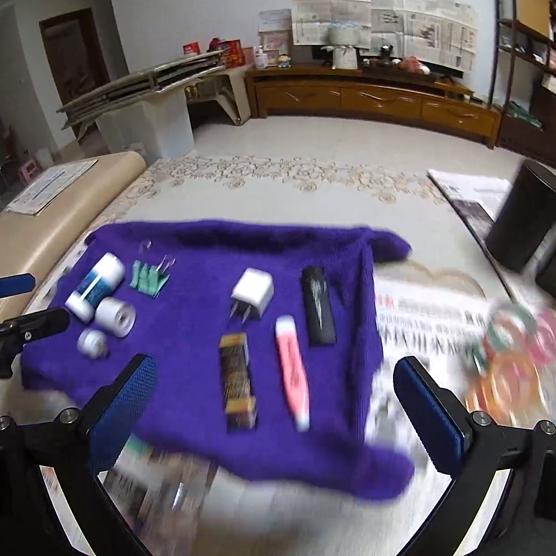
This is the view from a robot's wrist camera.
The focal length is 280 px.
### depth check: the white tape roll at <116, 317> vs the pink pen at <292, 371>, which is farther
The white tape roll.

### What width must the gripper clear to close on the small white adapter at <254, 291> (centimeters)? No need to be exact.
3 centimeters.

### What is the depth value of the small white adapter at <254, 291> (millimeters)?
230 millimeters.

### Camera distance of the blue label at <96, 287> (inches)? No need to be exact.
10 inches.

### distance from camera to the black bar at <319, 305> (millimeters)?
231 millimeters.

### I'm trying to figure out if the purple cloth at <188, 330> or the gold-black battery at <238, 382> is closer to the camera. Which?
The gold-black battery.

